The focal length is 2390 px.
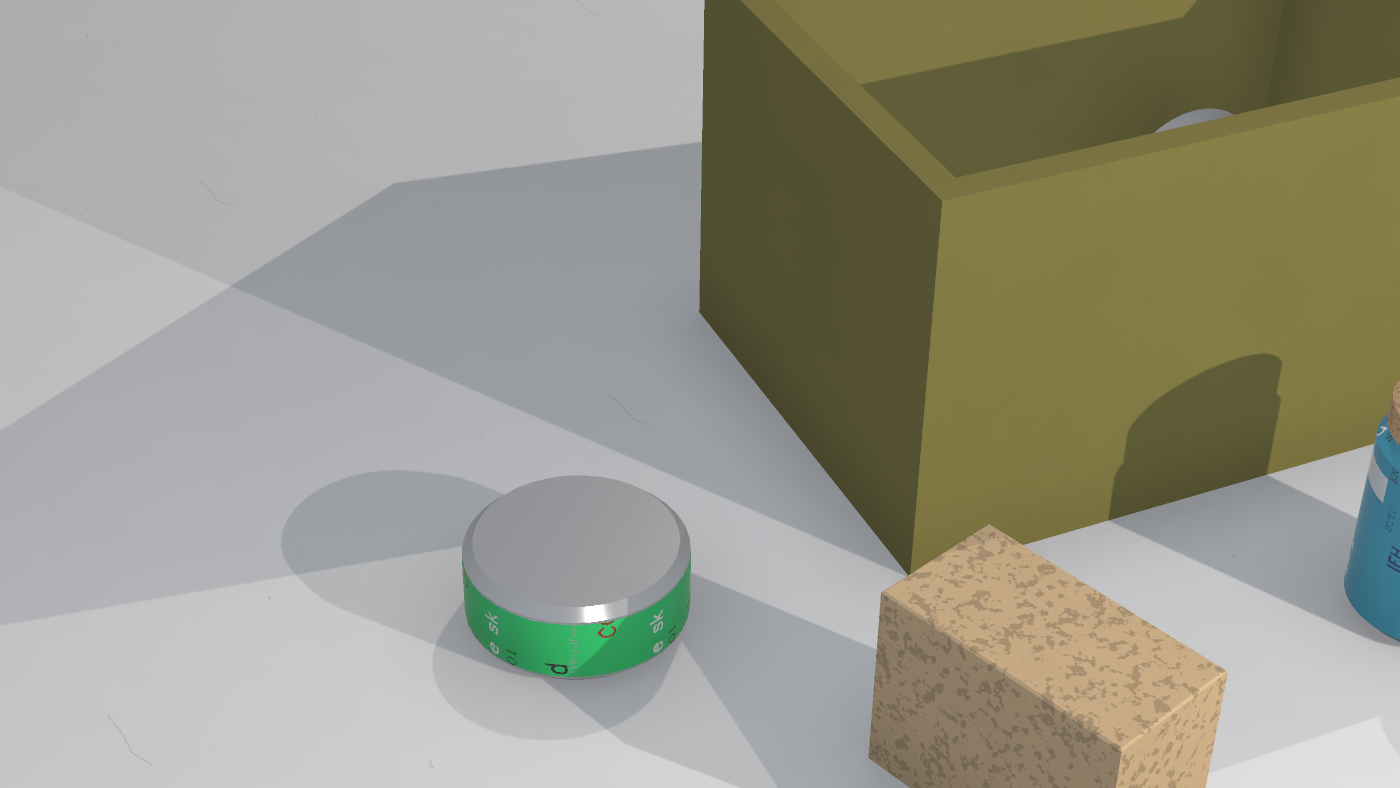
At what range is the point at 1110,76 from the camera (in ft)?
3.543

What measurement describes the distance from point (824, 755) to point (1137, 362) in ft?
0.648

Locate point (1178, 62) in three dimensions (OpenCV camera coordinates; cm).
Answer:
(21.9, -15.2, 109.2)

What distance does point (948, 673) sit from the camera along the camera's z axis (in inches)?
31.02

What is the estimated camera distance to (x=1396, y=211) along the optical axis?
92.5 centimetres

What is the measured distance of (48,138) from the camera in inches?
46.80

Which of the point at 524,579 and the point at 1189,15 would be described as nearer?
the point at 524,579

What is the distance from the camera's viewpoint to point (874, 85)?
102.7 cm

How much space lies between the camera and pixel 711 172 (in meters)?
1.018

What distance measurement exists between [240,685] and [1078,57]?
46.6 centimetres

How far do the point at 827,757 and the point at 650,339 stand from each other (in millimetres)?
268

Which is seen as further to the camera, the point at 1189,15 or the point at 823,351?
the point at 1189,15

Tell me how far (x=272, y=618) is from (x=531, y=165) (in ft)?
1.137

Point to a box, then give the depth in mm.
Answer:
(1032, 681), 762 mm

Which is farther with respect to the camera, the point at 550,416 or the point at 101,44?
the point at 101,44

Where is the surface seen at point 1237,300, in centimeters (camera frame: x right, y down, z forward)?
(20.6, -3.6, 91.5)

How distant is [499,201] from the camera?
45.12 inches

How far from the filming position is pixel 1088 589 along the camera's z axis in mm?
799
